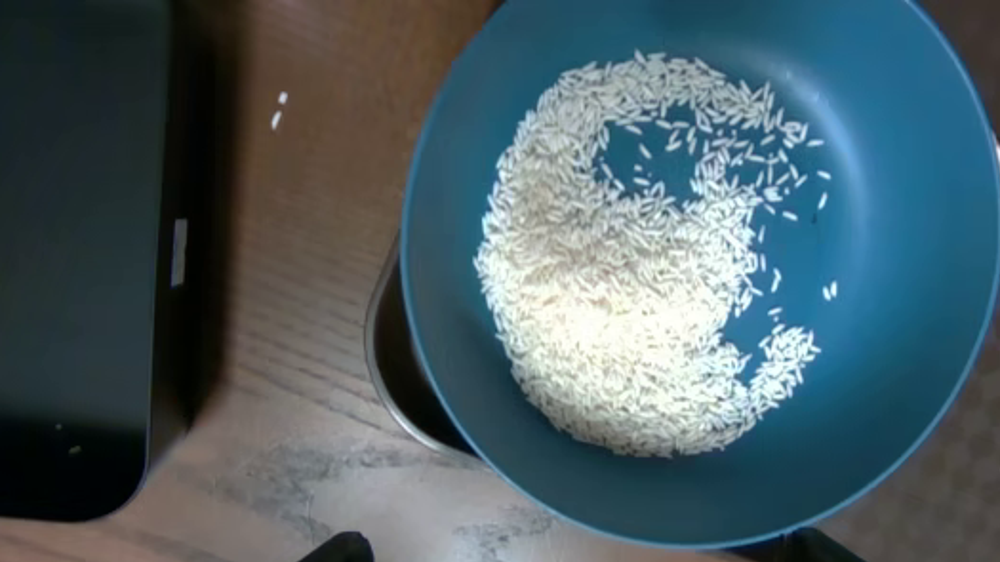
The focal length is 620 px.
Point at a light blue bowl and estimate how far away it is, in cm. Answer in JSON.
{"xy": [854, 56], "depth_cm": 21.5}
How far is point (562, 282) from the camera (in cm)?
23.3
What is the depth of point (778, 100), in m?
0.234
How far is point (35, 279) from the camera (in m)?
0.222
